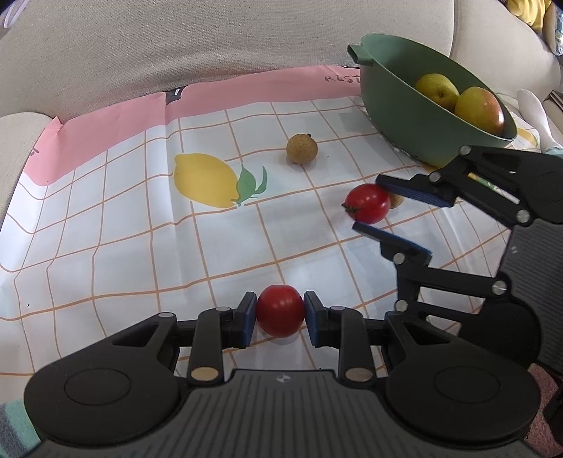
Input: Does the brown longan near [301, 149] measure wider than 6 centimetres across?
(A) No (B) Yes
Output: (A) No
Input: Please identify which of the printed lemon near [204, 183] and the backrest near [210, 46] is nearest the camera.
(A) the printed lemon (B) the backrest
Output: (A) the printed lemon
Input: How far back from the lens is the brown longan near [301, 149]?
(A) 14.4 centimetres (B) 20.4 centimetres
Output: (B) 20.4 centimetres
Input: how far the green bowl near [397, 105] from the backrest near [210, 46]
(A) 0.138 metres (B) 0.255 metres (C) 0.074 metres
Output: (B) 0.255 metres
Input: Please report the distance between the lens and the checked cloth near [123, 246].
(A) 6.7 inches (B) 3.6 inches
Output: (A) 6.7 inches
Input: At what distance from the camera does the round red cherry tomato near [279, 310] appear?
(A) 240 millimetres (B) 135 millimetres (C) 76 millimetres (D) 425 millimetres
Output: (B) 135 millimetres
